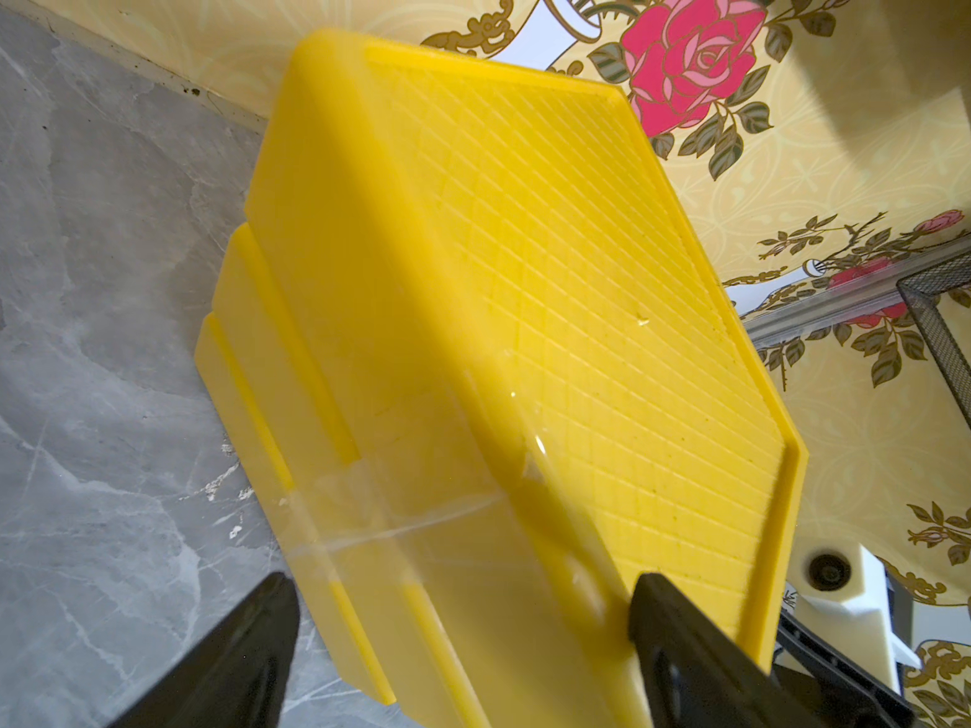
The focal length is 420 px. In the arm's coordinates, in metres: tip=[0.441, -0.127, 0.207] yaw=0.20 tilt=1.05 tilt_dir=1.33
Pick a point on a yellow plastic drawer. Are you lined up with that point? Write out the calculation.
Yellow plastic drawer: at (505, 417)
Going straight down, the gripper lands at: (252, 578)
Offset right in the picture ~ -0.003 m
Offset up in the picture ~ 0.033 m
Picture right, in the arm's axes = (cos(yaw), sin(yaw)) = (cos(0.20), sin(0.20)) = (0.980, 0.199)
Picture up, in the arm's axes = (-sin(yaw), cos(yaw)) = (-0.199, 0.980)
Move = offset right * picture right + offset up * picture up = -0.003 * (0.980, 0.199) + 0.033 * (-0.199, 0.980) = (-0.010, 0.032) m
Target = tip + move = (0.441, -0.127) + (-0.010, 0.032) = (0.431, -0.095) m
Distance to move = sqrt((-0.010)**2 + 0.032**2) = 0.034 m
Lined up (within 0.02 m)? 0.034 >= 0.02, so no
